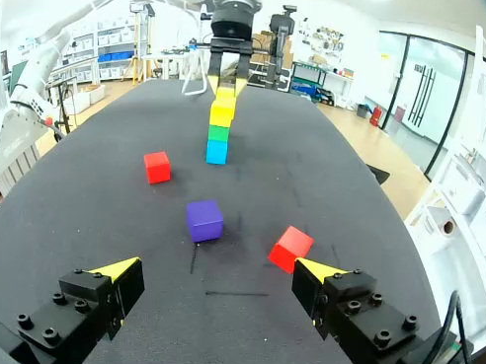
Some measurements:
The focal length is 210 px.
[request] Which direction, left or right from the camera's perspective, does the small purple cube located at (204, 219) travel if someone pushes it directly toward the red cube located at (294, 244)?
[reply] right
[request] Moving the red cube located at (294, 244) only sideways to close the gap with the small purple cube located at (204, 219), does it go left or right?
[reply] left
